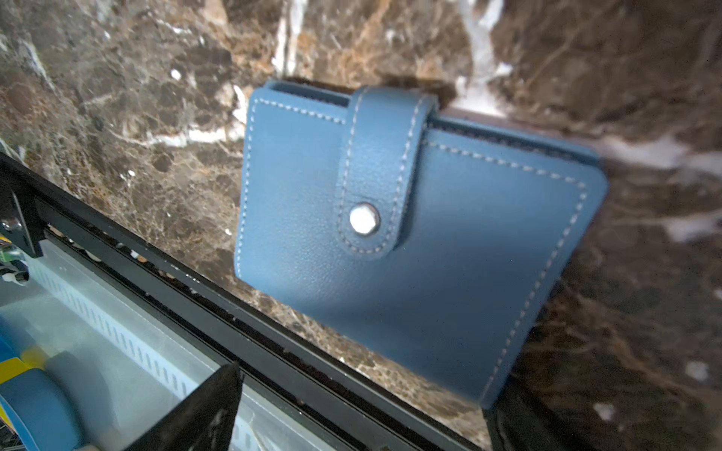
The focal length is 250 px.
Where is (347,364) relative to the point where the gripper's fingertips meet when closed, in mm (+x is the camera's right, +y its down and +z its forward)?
(-4, 10, 30)

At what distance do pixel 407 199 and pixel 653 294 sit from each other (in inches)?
2.82

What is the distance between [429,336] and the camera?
82 millimetres

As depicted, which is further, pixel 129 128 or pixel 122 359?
pixel 122 359

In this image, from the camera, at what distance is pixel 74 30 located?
0.13 metres

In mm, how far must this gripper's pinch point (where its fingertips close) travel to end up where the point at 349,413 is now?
54

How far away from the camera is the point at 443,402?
0.354ft

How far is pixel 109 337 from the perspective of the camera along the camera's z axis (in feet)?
0.77

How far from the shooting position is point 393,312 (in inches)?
3.34

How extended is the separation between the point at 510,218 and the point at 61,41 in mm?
236

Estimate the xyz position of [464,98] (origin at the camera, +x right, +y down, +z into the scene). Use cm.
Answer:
(3.1, -3.7, 7.3)

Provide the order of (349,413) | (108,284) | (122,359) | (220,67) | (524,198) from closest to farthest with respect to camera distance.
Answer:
(524,198)
(220,67)
(349,413)
(108,284)
(122,359)

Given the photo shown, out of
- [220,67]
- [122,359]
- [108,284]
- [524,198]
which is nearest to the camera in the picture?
[524,198]

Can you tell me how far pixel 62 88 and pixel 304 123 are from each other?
184 mm

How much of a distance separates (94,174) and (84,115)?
0.04m

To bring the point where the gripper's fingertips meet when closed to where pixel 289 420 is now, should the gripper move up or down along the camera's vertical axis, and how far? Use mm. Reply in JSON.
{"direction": "down", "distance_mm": 56}

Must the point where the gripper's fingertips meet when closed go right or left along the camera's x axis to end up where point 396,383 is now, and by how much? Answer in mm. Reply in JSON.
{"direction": "right", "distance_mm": 18}

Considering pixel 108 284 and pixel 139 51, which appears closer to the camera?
pixel 139 51

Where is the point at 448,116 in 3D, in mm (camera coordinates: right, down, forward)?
(27, -33, 76)

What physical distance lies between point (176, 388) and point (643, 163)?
0.30 meters

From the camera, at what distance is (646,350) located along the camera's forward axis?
73 mm

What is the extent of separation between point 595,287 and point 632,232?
0.056ft

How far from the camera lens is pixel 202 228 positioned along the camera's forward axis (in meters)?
0.14

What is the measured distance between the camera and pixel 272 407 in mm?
157

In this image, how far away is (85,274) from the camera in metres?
0.21

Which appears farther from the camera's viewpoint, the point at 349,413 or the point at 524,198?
the point at 349,413

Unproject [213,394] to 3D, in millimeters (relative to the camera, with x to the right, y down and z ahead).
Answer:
(-44, 46, 77)
